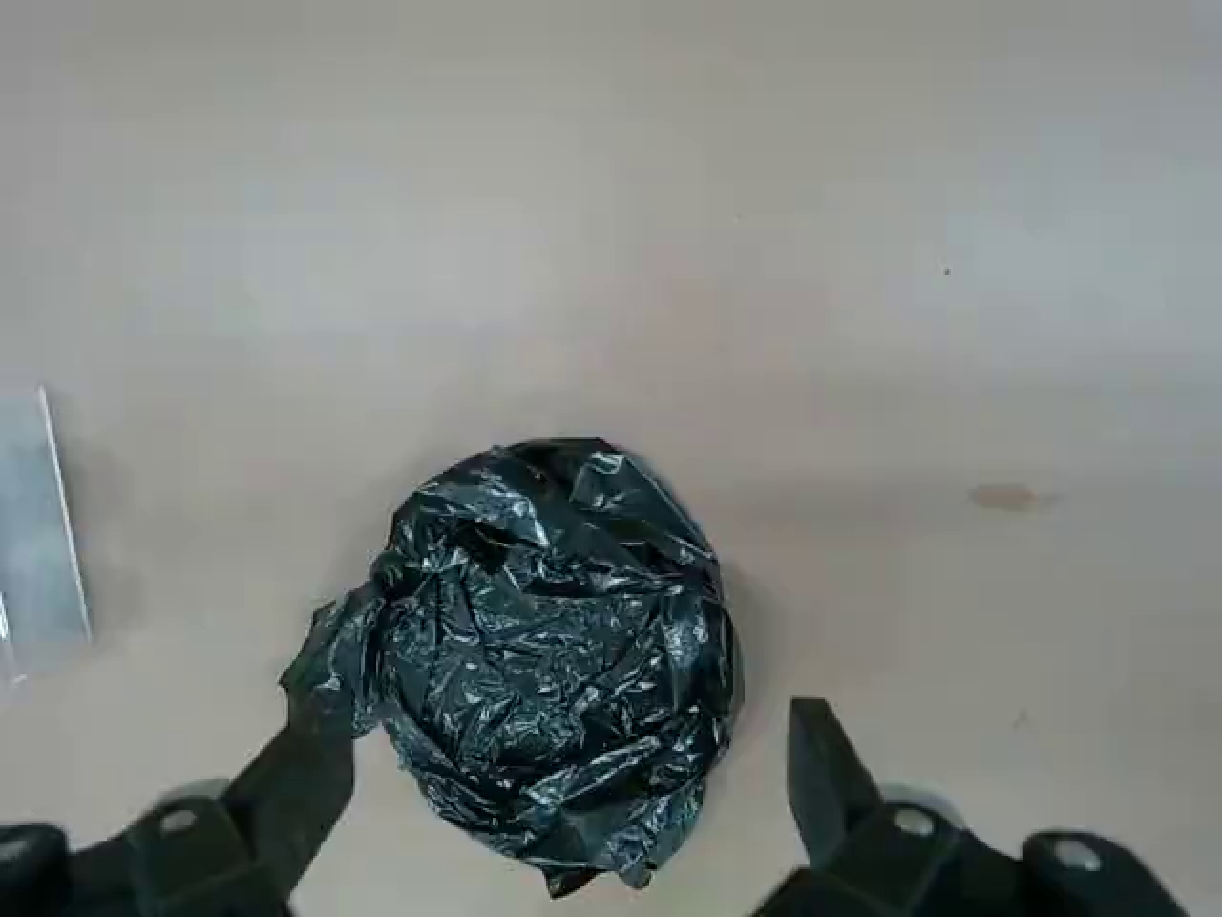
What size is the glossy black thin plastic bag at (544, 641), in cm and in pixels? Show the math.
True span ≈ 32.7 cm
Endpoints: (394, 523), (708, 770)
Span in pixels = sqrt((708 - 394)^2 + (770 - 523)^2) = 400 px
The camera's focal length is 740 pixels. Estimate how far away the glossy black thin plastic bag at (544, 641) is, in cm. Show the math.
Depth = focal length * true span / span in pixels = 740 * 32.7 / 400 = 60.5 cm
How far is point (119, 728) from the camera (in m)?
0.685
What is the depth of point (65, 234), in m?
0.599
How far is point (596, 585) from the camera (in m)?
0.550
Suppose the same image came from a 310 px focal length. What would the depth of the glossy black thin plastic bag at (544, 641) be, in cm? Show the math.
Depth = focal length * true span / span in pixels = 310 * 32.7 / 400 = 25.3 cm
